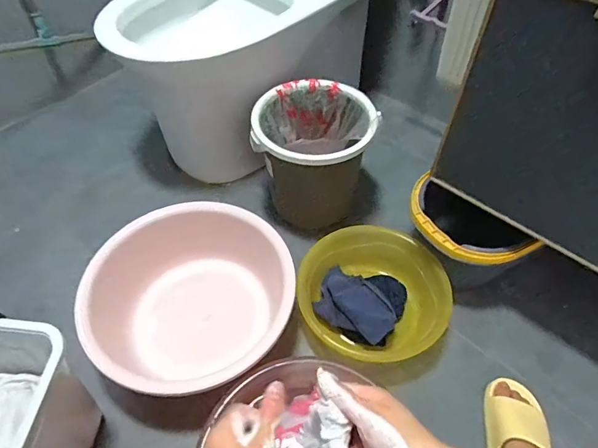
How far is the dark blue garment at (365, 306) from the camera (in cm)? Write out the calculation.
Opposite edges: (321, 283), (401, 317)
Actual size ~ 18.1 cm
Apparent size = sqrt((401 - 321)**2 + (317 - 283)**2) = 87 px
Focal length ~ 430 px
Distance = focal length * actual size / apparent size = 430 * 18.1 / 87 = 89.5 cm
